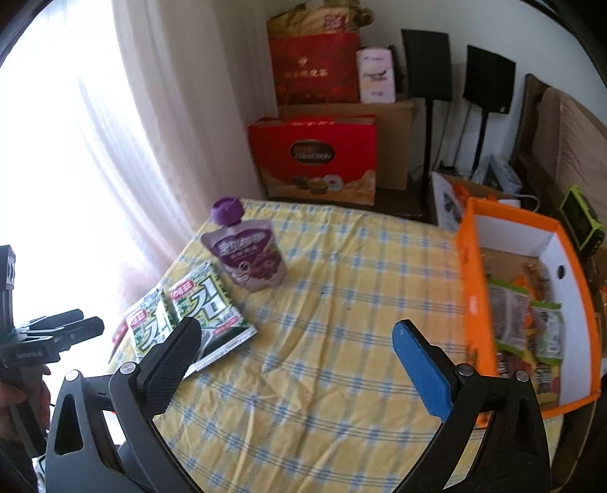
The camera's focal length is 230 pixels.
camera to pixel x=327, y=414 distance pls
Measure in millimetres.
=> around 169 mm
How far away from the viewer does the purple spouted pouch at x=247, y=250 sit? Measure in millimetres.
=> around 240 mm
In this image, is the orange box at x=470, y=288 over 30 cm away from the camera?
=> no
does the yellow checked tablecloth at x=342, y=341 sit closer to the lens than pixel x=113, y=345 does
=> yes
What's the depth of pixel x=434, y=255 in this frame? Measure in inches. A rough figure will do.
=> around 10 in
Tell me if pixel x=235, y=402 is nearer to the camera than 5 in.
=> no
